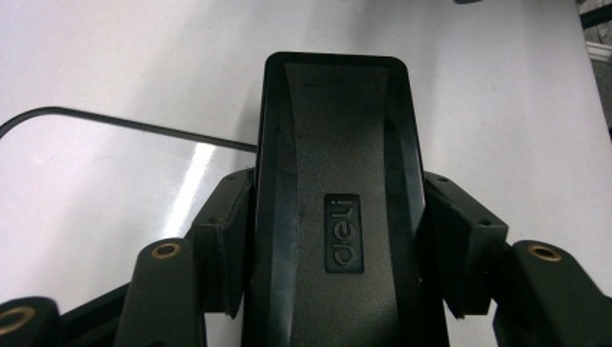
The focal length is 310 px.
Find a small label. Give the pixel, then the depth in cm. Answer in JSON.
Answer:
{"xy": [335, 217], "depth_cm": 7.9}

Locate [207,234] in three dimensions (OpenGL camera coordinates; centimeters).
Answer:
(-2.0, -1.2, -6.4)

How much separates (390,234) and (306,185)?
24mm

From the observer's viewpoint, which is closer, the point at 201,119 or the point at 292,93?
the point at 292,93

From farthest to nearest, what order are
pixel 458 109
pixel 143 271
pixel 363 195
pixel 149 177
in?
1. pixel 458 109
2. pixel 149 177
3. pixel 363 195
4. pixel 143 271

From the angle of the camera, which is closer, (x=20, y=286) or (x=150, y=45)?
(x=20, y=286)

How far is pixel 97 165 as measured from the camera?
0.390ft

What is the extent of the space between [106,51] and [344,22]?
0.116 metres

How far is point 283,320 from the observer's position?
68 mm

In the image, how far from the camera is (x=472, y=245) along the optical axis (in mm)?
63

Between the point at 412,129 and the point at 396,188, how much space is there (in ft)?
0.063

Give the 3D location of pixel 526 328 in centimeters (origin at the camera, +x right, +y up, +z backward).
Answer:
(3.7, -2.6, -5.3)

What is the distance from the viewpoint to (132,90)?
0.451ft

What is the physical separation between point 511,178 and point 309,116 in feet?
0.308

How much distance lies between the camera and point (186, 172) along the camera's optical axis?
11.9 centimetres

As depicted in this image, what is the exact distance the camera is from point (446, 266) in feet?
0.237

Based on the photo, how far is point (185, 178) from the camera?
11.8cm

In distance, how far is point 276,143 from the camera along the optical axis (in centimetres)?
8.6
